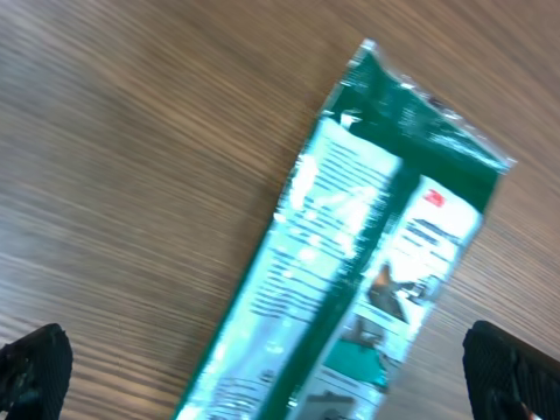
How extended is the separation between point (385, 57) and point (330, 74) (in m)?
0.034

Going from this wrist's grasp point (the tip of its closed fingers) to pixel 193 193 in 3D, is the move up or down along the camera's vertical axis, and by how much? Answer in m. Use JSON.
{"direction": "up", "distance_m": 0.043}

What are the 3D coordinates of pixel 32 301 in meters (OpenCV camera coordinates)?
(-0.125, 0.046, 0.185)

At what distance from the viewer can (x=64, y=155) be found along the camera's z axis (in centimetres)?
17.8

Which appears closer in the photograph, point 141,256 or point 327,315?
point 141,256

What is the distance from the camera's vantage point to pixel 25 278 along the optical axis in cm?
18.2

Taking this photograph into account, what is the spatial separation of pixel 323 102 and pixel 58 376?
17.8 cm

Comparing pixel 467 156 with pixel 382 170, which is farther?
pixel 467 156

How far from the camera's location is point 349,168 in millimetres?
212

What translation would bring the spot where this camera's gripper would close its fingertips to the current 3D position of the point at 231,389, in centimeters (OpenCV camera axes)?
(-2.4, 6.7, 11.6)

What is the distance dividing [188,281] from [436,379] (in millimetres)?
198

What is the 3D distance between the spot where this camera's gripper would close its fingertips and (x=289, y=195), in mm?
119

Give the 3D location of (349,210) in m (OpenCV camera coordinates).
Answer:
(0.039, 0.000, 0.216)

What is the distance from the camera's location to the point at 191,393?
0.206m

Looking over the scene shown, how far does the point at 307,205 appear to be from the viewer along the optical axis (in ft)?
0.686

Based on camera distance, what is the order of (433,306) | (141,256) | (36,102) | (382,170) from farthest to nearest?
(433,306) → (382,170) → (141,256) → (36,102)

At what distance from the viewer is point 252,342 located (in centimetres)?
21.1

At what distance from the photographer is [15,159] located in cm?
17.2

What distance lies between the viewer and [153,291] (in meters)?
0.203

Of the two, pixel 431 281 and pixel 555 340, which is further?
pixel 555 340

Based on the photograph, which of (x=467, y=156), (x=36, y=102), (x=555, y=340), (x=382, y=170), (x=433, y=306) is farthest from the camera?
(x=555, y=340)

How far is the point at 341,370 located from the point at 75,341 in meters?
0.155

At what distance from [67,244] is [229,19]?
140 mm

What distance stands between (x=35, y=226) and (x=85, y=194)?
28 mm

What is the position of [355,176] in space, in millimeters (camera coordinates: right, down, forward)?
(42, -19, 214)

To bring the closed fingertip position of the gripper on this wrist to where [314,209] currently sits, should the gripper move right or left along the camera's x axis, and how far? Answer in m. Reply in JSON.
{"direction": "right", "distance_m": 0.023}

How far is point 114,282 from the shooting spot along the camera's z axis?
0.196m
